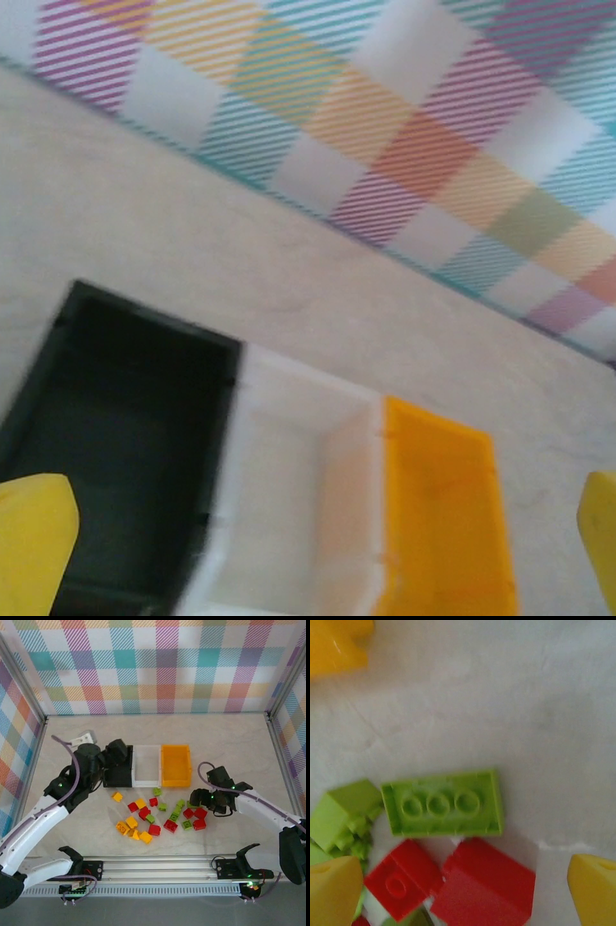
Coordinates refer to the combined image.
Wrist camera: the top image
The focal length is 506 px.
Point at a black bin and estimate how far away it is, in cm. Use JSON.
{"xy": [112, 437], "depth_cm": 35.1}
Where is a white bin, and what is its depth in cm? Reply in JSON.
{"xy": [292, 501], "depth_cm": 39.8}
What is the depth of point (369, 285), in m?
0.593
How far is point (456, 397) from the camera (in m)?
0.573
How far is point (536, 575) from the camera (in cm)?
49.8
